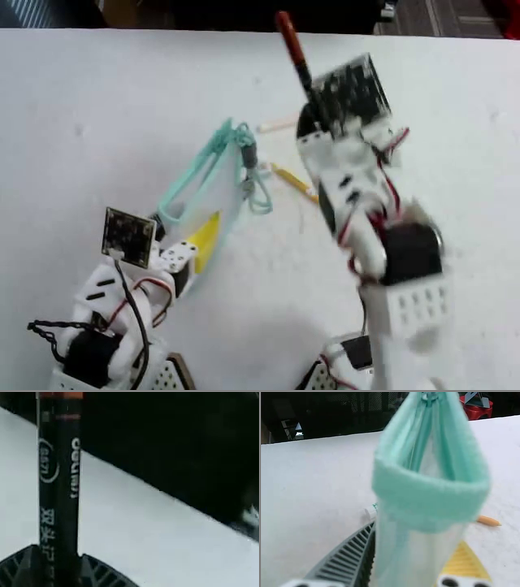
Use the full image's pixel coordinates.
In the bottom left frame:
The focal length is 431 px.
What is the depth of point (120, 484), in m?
0.487
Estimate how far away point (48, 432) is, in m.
0.124
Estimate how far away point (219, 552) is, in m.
0.467
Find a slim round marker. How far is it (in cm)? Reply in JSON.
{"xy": [60, 404], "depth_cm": 12.2}
